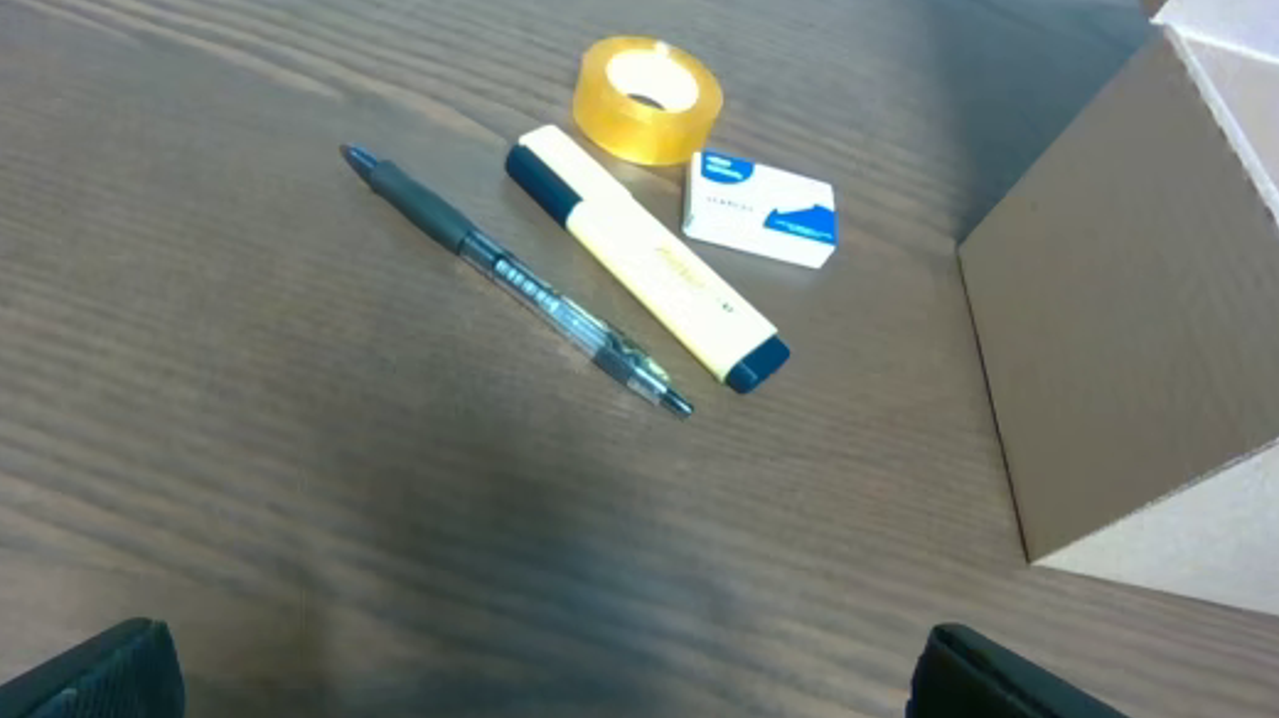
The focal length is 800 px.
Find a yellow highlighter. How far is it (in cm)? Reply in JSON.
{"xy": [667, 276], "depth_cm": 25.5}
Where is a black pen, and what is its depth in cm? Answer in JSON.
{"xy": [439, 220], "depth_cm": 25.5}
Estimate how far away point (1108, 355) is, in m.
0.225
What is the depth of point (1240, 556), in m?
0.221
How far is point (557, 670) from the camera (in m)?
0.195
